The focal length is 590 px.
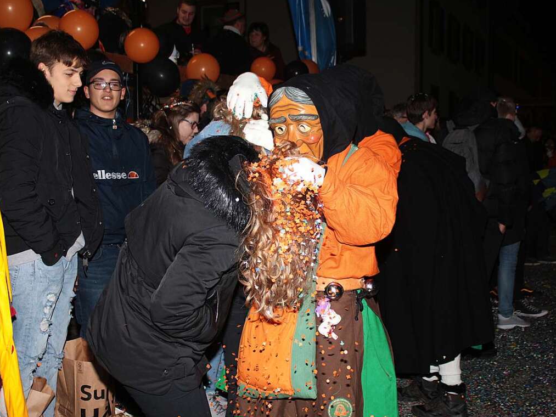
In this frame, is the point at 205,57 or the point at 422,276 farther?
the point at 205,57

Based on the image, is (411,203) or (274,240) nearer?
(274,240)

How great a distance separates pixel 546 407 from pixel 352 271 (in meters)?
2.42

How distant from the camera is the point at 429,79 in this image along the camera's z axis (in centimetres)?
1636

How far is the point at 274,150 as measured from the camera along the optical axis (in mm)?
2113

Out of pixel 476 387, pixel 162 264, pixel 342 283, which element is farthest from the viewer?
pixel 476 387

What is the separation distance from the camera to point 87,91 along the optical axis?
3.69 metres

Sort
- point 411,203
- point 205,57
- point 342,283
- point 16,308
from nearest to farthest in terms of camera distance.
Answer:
point 342,283 → point 16,308 → point 411,203 → point 205,57

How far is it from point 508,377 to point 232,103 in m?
3.01

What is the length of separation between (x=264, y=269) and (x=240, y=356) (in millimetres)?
603

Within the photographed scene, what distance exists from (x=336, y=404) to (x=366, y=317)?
0.37 meters

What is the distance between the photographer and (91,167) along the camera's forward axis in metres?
3.50

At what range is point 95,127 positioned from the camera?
365 centimetres

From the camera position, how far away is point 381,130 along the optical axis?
2.60m

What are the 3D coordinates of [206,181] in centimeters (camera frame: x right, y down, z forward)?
(-23, -9, 191)

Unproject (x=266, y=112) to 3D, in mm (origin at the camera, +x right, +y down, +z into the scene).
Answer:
(-64, -531, 3243)

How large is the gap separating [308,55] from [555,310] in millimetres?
4950

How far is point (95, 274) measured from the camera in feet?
11.3

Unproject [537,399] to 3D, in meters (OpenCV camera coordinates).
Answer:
(1.80, 1.33, 4.08)

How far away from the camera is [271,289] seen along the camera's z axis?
2125 mm

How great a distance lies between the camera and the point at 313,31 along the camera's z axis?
8.75 meters

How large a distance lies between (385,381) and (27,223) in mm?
1826

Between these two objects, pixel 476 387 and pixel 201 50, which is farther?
pixel 201 50
